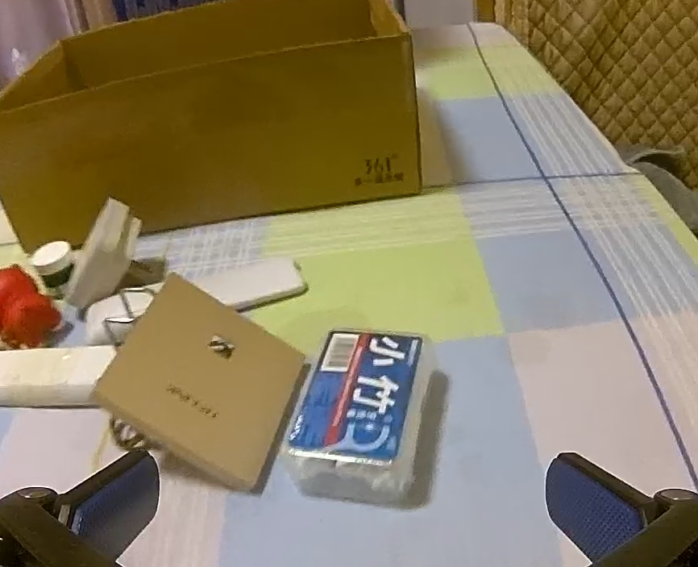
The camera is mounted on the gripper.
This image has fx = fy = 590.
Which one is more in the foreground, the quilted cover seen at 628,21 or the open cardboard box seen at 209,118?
The open cardboard box.

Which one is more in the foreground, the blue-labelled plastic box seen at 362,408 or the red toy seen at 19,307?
The blue-labelled plastic box.

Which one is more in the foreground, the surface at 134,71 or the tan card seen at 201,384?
The tan card seen at 201,384.

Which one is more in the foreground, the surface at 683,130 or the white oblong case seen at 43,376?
The white oblong case seen at 43,376.

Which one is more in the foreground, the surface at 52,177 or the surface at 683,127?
The surface at 52,177.

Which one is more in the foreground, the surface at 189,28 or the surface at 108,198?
The surface at 108,198.

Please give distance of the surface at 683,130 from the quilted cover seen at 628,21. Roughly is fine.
About 20 centimetres.

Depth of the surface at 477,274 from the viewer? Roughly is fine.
About 38 centimetres.

